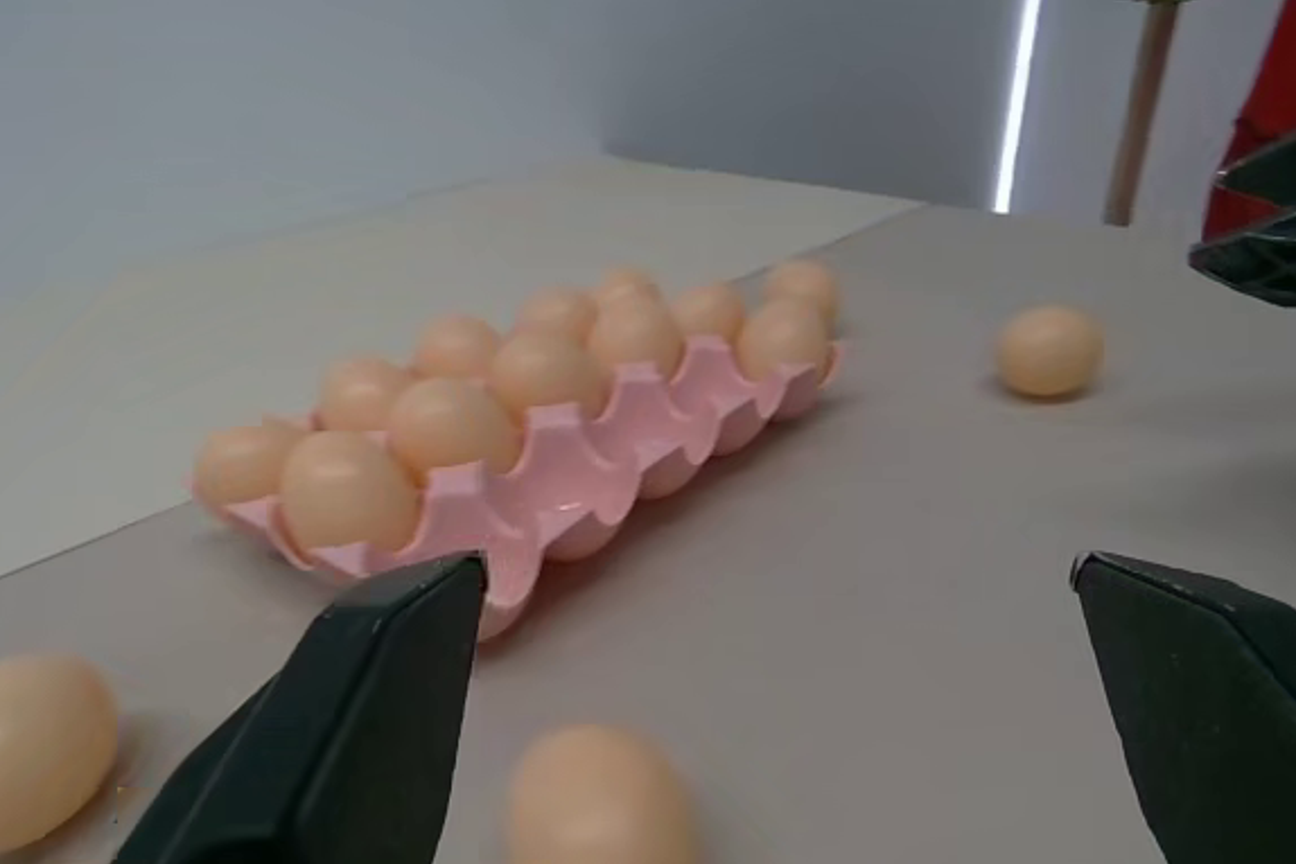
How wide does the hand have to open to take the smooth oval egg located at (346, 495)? Around 0.039 metres across.
